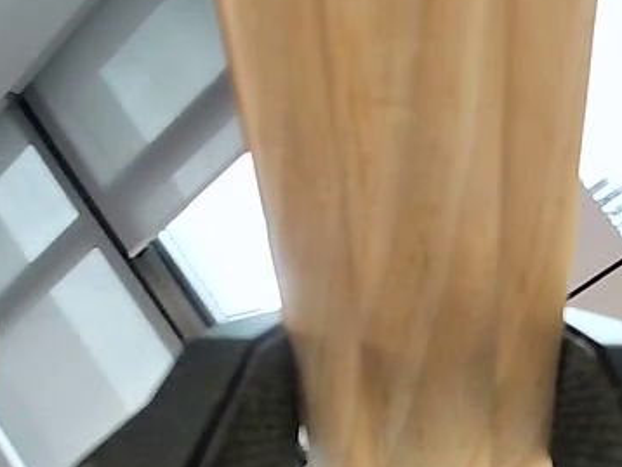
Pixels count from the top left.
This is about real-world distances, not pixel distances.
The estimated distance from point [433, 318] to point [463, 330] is 0.005 metres.
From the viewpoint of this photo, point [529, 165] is 0.066 metres away.
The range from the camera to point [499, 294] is 0.069 metres.
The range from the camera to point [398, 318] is 0.072 metres.
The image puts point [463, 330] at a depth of 0.071 metres.
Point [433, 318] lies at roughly 0.071 metres from the camera.
